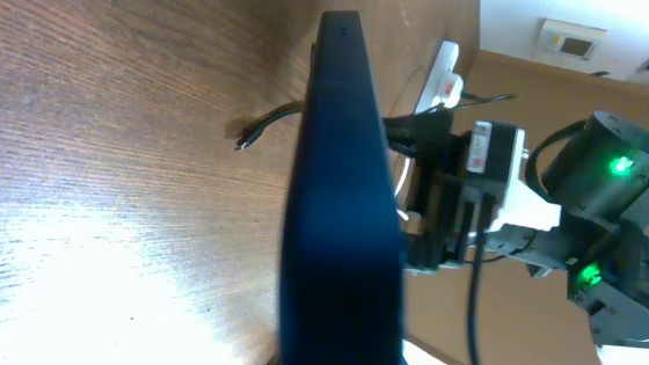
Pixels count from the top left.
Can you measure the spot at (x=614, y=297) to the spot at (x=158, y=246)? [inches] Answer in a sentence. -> Taking depth into account, the spot at (x=614, y=297) and the spot at (x=158, y=246) are 12.2 inches apart.
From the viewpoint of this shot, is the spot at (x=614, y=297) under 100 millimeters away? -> no
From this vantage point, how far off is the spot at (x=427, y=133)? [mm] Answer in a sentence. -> From the viewpoint of this photo, the spot at (x=427, y=133) is 272 millimeters away.
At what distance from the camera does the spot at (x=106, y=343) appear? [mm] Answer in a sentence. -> Looking through the camera, the spot at (x=106, y=343) is about 232 millimeters away.
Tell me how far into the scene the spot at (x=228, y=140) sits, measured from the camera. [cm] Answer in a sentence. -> The range from the camera to the spot at (x=228, y=140) is 26.2 centimeters.
